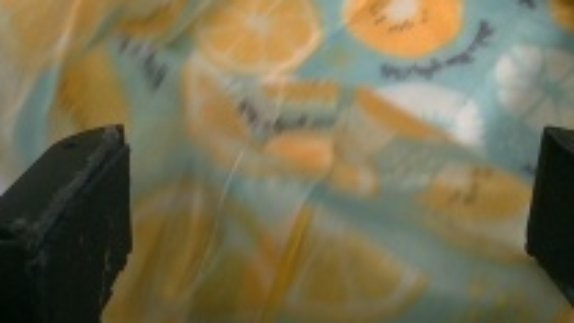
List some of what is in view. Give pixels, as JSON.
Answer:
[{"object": "fruit-print bag", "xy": [412, 98]}]

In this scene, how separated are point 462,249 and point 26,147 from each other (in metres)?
0.088

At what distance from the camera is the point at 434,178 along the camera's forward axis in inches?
5.45

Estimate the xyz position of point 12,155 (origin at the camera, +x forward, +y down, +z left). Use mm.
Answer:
(127, -1, 58)

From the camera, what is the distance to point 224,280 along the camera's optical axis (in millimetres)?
107

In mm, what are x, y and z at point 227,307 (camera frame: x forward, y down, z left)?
(107, 26, 11)

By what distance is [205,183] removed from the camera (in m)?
0.110

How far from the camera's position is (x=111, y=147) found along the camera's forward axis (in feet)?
0.308

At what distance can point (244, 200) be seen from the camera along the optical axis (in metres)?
0.107

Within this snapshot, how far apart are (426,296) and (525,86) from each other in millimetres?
136

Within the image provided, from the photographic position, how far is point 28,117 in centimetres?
12.4

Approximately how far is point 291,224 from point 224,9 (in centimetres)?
14.7

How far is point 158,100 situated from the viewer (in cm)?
12.6

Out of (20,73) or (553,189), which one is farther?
(20,73)

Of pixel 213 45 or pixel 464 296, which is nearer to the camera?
pixel 464 296

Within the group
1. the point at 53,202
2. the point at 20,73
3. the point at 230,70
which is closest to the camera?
the point at 53,202

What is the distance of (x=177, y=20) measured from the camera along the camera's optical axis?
0.162 m

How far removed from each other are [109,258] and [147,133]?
40 millimetres
